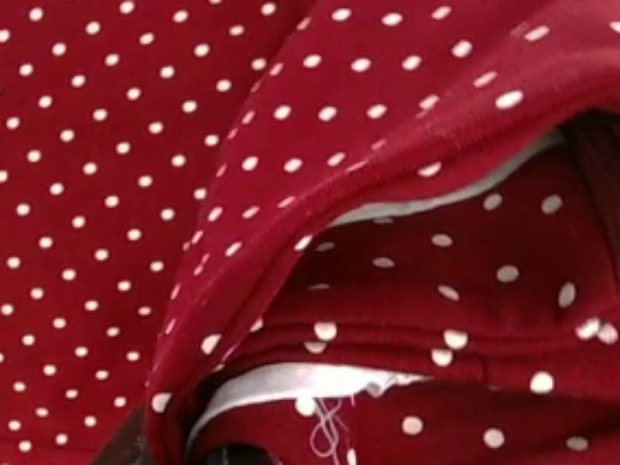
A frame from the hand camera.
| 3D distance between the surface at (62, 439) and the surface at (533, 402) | 0.17 metres |
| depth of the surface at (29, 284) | 0.26 metres |
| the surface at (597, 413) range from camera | 0.16 metres |
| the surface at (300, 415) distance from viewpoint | 0.14 metres |
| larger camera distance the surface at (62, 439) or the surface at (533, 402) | the surface at (62, 439) |
